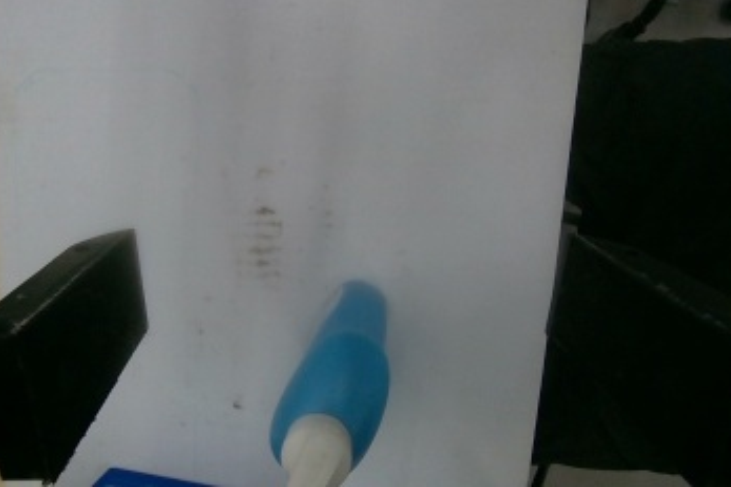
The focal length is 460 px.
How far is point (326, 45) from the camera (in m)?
0.367
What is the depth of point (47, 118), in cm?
41.3
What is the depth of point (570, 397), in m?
0.469
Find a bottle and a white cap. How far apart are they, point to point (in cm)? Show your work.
Bottle: at (328, 410), depth ≈ 21.9 cm
White cap: at (318, 448), depth ≈ 20.3 cm
Gap in the image plane ≈ 1.2 cm
Depth gap = 21.9 - 20.3 = 1.6 cm
Straight-line distance = √(gap in the image plane² + depth gap²) = √(1.2² + 1.6²) = 2.0 cm
